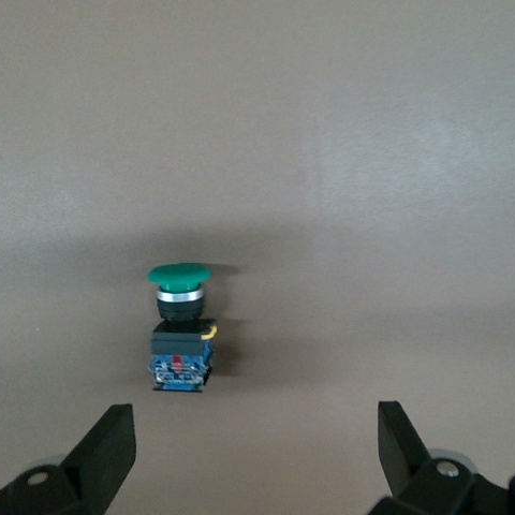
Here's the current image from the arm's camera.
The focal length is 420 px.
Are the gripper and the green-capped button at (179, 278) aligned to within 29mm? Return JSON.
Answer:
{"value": false}
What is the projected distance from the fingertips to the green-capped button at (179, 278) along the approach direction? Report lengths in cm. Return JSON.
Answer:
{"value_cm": 9.1}
